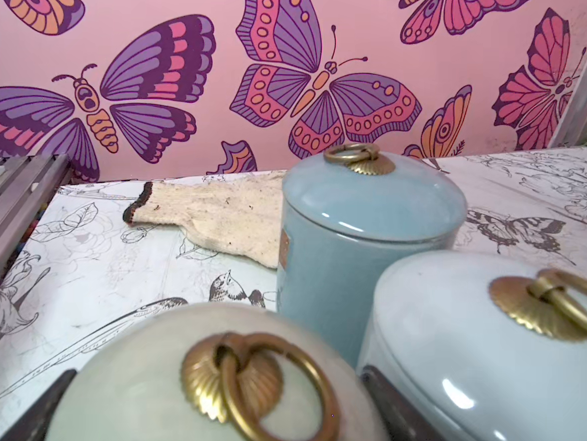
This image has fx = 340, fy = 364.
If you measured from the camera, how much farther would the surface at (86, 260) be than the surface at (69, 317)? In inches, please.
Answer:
1.6 in behind.
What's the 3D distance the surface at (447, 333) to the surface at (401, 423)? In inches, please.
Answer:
~1.2 in
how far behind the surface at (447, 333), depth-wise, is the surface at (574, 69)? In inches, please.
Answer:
Looks like 18.2 in.
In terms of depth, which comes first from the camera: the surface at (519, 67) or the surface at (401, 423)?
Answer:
The surface at (401, 423), it seems.
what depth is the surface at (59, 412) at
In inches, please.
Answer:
It's 2.6 in away.
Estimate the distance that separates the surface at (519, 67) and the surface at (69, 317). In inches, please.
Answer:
Straight line: 24.2 in.
